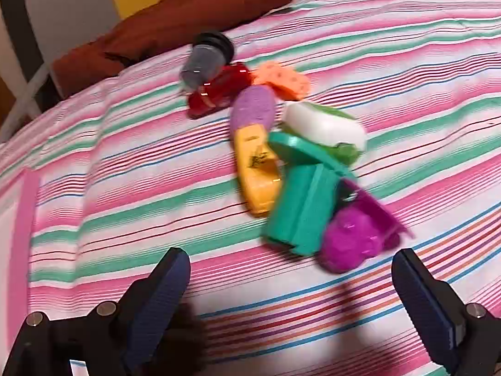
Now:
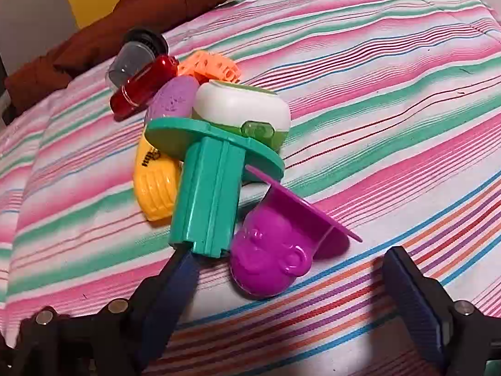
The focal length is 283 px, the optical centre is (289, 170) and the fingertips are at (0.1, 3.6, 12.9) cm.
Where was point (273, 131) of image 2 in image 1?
[356, 151]
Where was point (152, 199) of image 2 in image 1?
[261, 195]
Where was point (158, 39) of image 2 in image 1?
[227, 44]
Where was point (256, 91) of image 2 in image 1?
[341, 117]
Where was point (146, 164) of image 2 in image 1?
[252, 166]
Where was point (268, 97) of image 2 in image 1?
[351, 122]
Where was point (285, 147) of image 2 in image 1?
[356, 161]
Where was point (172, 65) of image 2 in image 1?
[248, 74]
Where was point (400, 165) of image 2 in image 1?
[442, 182]
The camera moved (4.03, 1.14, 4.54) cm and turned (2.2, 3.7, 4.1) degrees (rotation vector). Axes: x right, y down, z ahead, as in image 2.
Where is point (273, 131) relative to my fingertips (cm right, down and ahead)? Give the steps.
Match in image 1: (356, 151)
Lens distortion: small
Corrected for the turn = (356, 151) rotated by (-2.2, -3.7, -4.1) degrees = (336, 158)
Disparity in x = 336 - 273 = 63 px
Pixels from centre = 336 - 289 = 47 px
Depth = (focal length * move right - pixels from centre * move ahead) / disparity = (283 * 4.03 - 47 * 4.54) / 63 = (1140.49 - 213.38) / 63 = 927.11 / 63 = 14.7 cm
Right of the camera = (x - centre x) * depth / focal length = (273 - 289) * 14.7 / 283 = -0.8 cm
Down from the camera = (y - centre y) * depth / focal length = (131 - 170) * 14.7 / 283 = -2.0 cm
From the fingertips = (right, down, depth) - fingertips = (-0.8, -2.0, 14.7) - (0.1, 3.6, 12.9) = (-0.9, -5.6, 1.8) cm
Is that point where the fingertips would close? no
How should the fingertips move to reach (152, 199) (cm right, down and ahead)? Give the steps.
Match in image 1: (261, 195)
Lens distortion: too large to triangulate
Depth by eye ≈ 13.9 cm
Right of the camera ≈ -7.4 cm
Down from the camera ≈ 1.5 cm
From the fingertips = (right, down, depth) - fingertips = (-7.4, 1.5, 13.9) - (0.1, 3.6, 12.9) = (-7.5, -2.1, 1.0) cm
Is that point where the fingertips would close? no
